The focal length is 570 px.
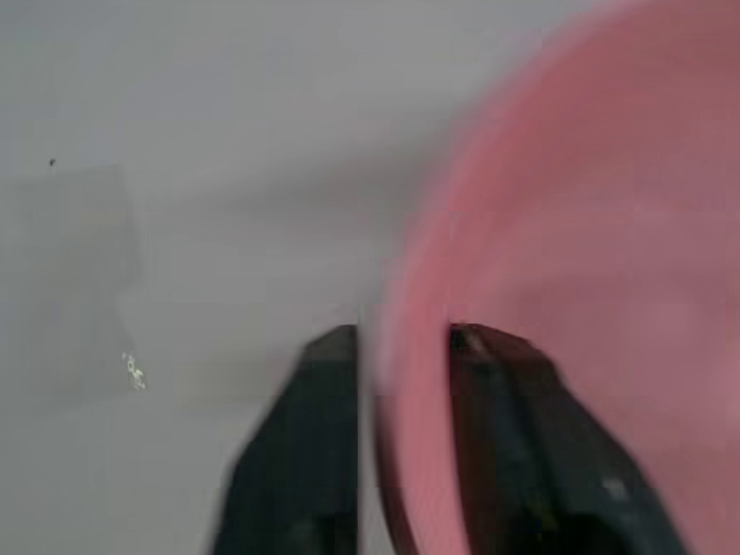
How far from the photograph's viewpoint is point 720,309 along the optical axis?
0.128m

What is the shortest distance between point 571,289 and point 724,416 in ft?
0.156

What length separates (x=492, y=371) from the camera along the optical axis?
7.6 cm

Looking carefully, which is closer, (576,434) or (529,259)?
(576,434)

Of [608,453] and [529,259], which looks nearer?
[608,453]

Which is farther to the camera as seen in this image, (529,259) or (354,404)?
(529,259)

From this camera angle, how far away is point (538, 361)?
77 millimetres

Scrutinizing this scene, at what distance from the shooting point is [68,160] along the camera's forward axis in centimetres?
14.5

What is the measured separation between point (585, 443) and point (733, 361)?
0.280ft

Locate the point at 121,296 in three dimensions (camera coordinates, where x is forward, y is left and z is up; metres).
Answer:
(0.143, 0.064, -0.005)

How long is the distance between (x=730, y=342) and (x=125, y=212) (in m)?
0.149

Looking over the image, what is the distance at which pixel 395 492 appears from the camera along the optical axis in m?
0.080

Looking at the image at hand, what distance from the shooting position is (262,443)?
68 millimetres

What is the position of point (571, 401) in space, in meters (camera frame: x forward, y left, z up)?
(0.071, -0.025, -0.015)

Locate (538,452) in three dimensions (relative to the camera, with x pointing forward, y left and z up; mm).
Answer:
(65, -19, -20)

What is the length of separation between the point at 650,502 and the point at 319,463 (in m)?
0.036

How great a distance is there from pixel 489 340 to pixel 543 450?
0.023 meters

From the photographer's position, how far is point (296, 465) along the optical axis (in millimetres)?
66

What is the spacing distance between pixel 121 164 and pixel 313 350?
3.83 inches

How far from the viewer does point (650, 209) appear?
12.3 centimetres

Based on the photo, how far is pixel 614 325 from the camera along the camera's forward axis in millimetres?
122
